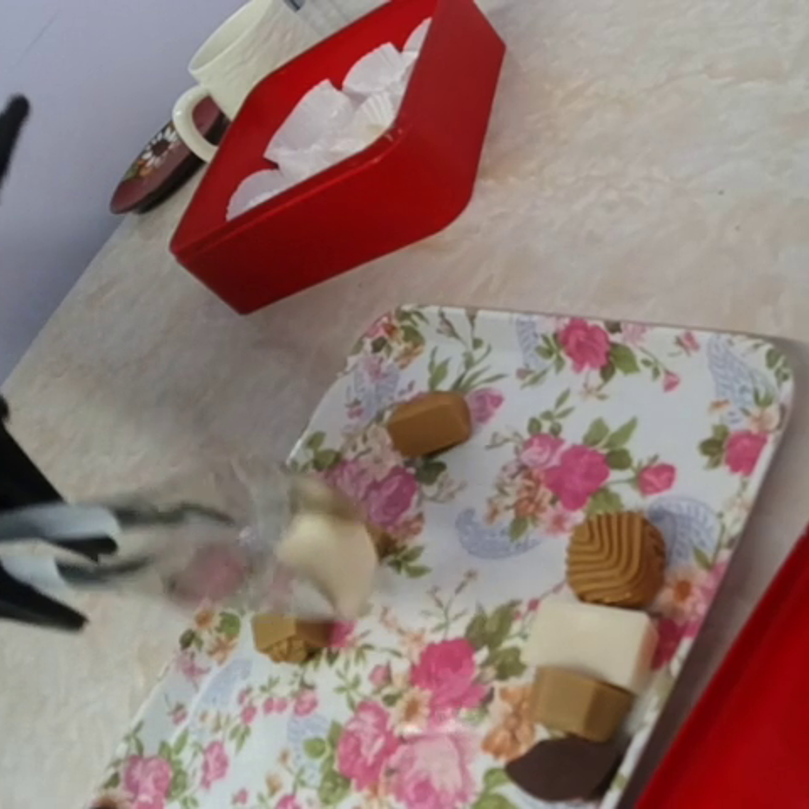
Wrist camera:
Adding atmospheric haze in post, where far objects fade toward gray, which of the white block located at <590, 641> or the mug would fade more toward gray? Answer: the mug
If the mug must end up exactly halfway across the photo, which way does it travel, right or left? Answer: right
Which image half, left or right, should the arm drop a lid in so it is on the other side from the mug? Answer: right
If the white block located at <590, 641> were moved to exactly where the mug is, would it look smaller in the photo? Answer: yes
